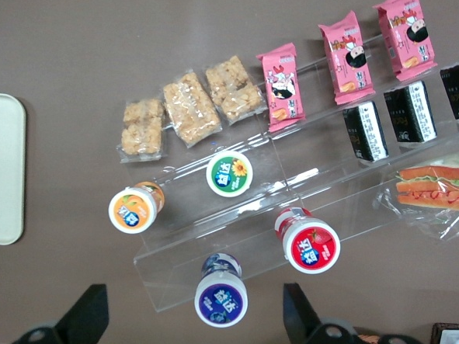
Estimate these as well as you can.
> Would moving the gripper 300 mm in its pointing direction leave it still before the blue canister at pixel 221,296?
Options: No | Yes
No
> Right or left: which way to slide the gripper toward the blue canister at pixel 221,296?
Options: right | left
right
